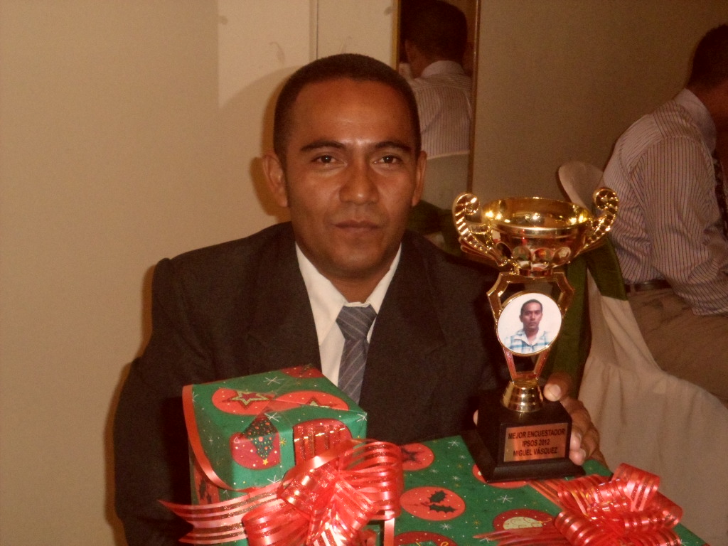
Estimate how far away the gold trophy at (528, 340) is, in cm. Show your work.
Endpoints: (535, 197), (546, 479)
Actual size ~ 22.7 cm
Size in the image = sqrt((546 - 535)**2 + (479 - 197)**2) = 282 px
Focal length ~ 1050 px
Depth = focal length * actual size / size in the image = 1050 * 22.7 / 282 = 84.5 cm
